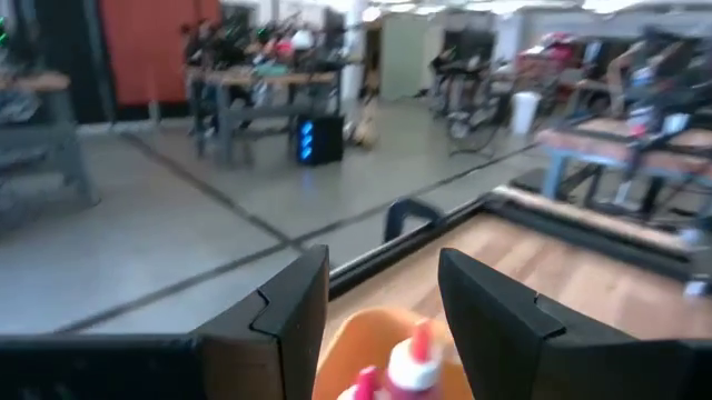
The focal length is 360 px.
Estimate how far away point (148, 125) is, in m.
3.932
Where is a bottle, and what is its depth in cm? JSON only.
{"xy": [416, 355], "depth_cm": 21.4}
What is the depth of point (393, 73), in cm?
535.8
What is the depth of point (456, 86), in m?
5.156
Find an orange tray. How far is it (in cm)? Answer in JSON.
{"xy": [376, 328], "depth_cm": 28.4}
